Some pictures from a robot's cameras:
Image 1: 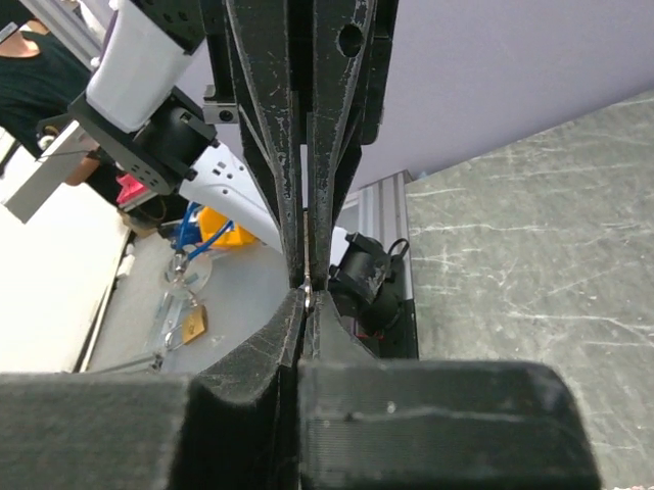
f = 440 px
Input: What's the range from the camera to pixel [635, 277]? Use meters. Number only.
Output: 0.485
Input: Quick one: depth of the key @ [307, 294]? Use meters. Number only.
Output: 0.136
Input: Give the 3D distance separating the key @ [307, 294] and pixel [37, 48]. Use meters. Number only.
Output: 1.727
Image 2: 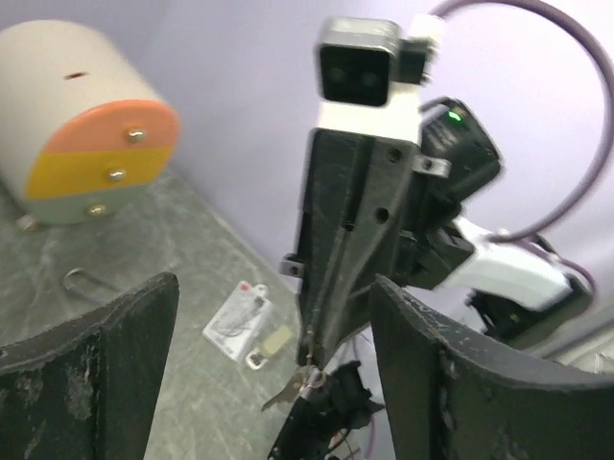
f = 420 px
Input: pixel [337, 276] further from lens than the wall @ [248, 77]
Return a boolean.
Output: False
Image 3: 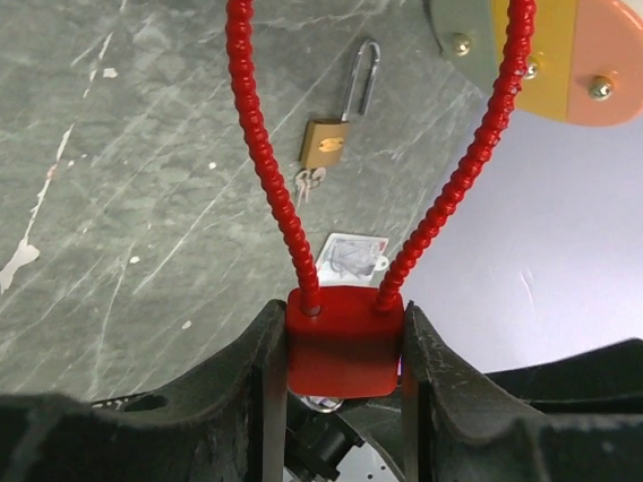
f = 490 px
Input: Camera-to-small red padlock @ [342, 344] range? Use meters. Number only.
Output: 0.132
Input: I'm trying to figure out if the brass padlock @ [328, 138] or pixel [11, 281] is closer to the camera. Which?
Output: pixel [11, 281]
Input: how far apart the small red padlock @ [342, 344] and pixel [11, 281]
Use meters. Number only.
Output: 0.279
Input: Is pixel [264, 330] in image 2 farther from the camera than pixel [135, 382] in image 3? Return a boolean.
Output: True
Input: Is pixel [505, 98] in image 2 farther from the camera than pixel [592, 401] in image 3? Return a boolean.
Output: True
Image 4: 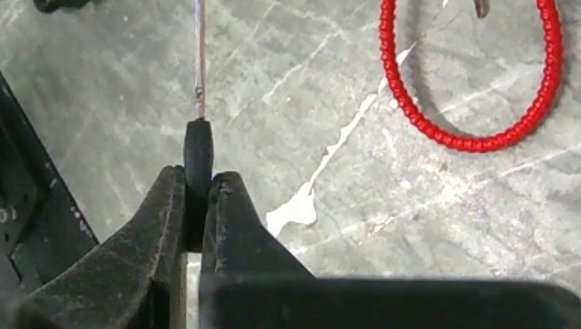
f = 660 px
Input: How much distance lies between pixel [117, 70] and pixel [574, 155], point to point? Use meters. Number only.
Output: 0.246
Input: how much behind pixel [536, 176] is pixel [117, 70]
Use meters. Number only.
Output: 0.138
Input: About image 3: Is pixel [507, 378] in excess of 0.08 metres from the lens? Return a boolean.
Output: True
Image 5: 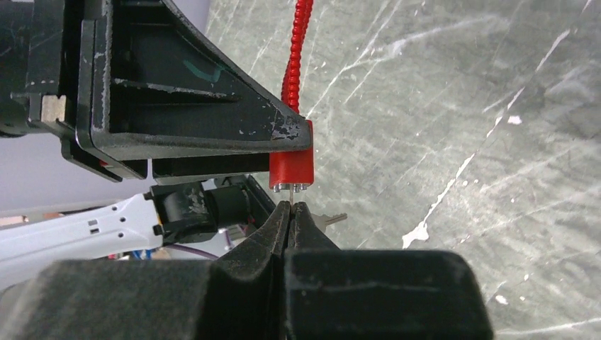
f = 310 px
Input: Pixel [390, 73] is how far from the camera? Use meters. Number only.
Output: 0.295
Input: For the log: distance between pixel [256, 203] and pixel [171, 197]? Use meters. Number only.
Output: 0.126
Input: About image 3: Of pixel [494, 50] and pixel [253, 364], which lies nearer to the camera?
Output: pixel [253, 364]
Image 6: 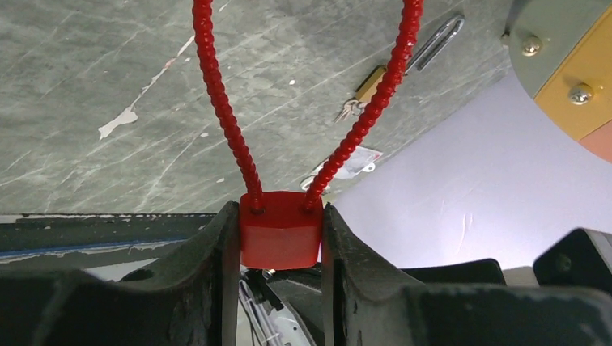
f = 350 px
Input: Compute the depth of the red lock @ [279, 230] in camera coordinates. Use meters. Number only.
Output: 0.130
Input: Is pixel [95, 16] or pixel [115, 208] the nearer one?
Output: pixel [95, 16]
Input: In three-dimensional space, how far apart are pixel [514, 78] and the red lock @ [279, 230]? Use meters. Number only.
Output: 0.772
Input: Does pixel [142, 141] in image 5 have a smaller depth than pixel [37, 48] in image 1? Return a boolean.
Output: True
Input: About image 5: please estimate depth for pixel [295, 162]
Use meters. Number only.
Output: 0.141
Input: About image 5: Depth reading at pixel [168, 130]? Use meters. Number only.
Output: 0.124
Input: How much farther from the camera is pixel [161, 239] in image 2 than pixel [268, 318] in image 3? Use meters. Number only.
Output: 0.631
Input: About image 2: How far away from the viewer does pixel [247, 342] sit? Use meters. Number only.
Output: 0.725
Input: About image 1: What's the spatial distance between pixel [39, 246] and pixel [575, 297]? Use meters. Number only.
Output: 2.925
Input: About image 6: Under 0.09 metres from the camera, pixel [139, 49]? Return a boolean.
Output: False
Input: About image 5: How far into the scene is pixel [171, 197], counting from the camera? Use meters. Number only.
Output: 0.399
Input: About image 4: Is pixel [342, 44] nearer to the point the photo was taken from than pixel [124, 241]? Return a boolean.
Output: False
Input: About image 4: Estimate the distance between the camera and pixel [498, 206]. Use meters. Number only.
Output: 0.238
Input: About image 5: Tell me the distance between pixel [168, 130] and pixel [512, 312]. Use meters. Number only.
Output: 0.279
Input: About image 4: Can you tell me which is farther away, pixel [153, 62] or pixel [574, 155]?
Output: pixel [153, 62]
